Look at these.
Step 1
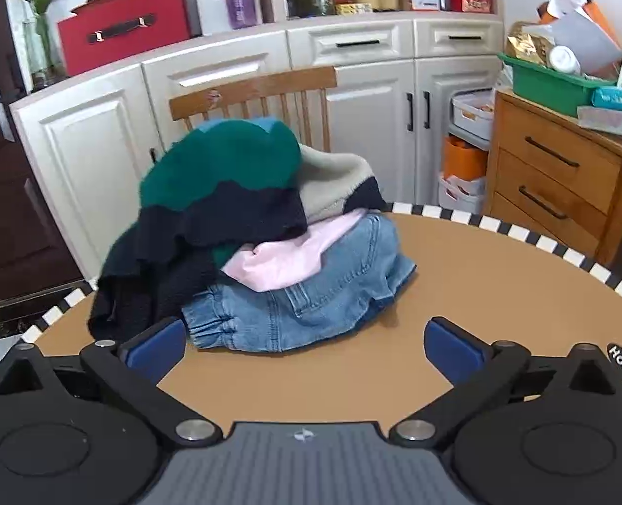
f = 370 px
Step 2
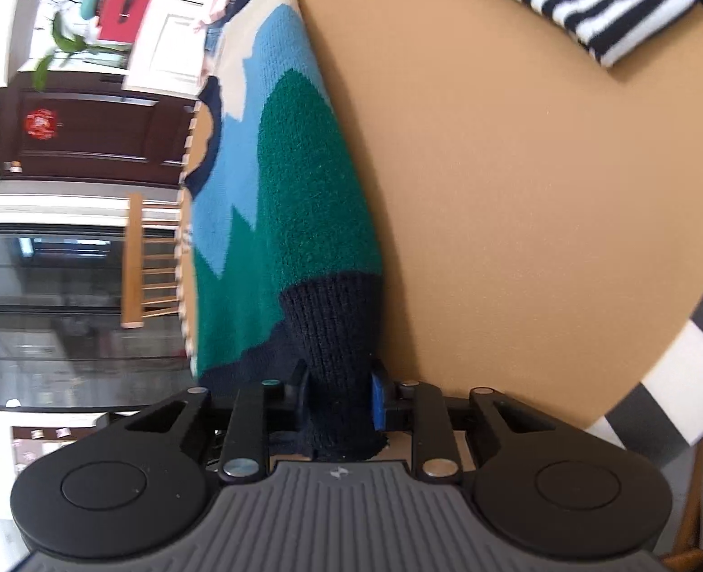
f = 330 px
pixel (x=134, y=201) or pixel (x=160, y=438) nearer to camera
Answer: pixel (x=160, y=438)
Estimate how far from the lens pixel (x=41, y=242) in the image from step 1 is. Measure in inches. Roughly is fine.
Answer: 59
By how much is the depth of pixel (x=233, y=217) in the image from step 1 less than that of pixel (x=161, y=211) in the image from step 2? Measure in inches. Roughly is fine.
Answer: 64
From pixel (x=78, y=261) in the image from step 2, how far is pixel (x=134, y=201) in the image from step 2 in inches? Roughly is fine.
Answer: 63
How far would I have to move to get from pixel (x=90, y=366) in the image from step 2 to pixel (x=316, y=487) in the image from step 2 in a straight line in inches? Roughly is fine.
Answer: 116
